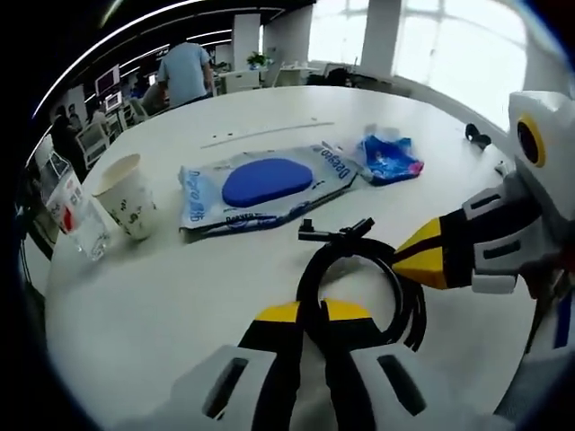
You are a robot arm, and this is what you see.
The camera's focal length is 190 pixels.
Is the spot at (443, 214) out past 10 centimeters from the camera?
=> yep
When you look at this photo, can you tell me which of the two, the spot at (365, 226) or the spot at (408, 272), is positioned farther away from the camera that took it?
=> My answer is the spot at (365, 226).
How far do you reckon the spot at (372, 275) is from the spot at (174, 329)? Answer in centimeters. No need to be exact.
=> About 18 centimeters apart.
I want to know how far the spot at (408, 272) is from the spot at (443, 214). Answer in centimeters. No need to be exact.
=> About 16 centimeters.
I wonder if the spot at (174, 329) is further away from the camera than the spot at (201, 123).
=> nope
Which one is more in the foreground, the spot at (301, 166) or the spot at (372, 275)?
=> Should be the spot at (372, 275).
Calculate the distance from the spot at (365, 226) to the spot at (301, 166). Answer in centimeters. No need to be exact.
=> approx 13 centimeters
